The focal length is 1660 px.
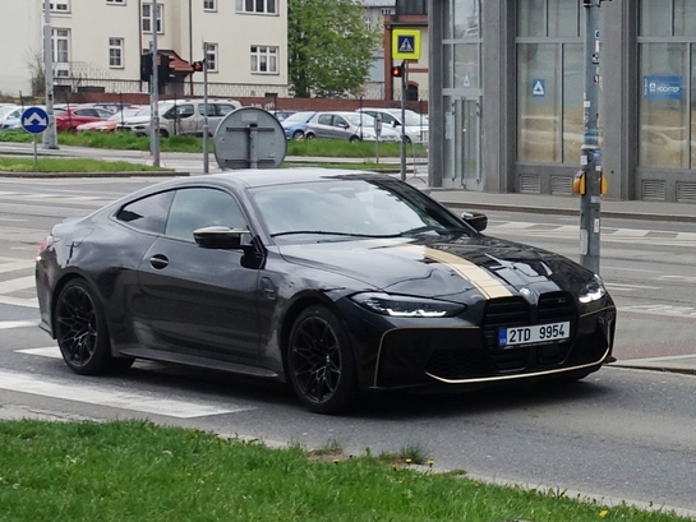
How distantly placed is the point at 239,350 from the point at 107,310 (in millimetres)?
1354

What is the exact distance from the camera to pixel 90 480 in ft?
22.4

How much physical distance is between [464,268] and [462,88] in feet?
92.3

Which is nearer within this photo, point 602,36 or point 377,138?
point 602,36

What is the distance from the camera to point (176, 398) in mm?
10442

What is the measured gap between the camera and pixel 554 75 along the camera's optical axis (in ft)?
115

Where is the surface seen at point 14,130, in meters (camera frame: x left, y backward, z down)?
(13.25, -65.92, -5.18)

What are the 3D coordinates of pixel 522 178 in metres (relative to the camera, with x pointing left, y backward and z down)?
(-3.78, -35.78, -1.80)

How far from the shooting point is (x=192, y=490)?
6637 mm

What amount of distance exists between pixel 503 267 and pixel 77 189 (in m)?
27.5

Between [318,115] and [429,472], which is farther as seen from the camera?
[318,115]

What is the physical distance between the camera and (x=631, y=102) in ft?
109

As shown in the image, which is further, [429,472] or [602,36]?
[602,36]

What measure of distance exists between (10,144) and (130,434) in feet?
177

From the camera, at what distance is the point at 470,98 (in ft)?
122

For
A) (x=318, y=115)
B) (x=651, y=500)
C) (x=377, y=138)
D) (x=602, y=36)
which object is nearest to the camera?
(x=651, y=500)

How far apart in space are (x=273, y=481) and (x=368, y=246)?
3.32 m

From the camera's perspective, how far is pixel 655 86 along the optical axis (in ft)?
108

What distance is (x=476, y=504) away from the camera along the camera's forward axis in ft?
21.4

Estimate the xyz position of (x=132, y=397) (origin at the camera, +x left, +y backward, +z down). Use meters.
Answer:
(1.37, -10.49, 0.86)

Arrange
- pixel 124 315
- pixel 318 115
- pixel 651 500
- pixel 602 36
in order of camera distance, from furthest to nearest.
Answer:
1. pixel 318 115
2. pixel 602 36
3. pixel 124 315
4. pixel 651 500

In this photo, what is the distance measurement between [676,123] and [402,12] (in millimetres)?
29716

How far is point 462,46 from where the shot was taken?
37247 millimetres
